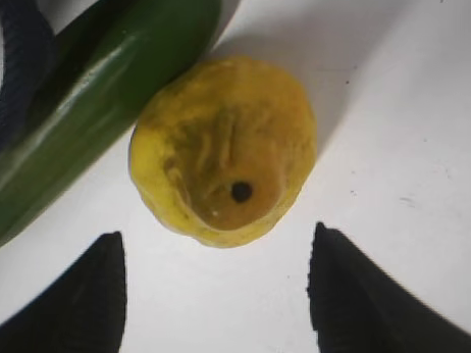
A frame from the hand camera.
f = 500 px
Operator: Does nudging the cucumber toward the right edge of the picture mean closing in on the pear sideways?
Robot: Yes.
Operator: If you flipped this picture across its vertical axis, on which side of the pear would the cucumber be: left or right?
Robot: Right.
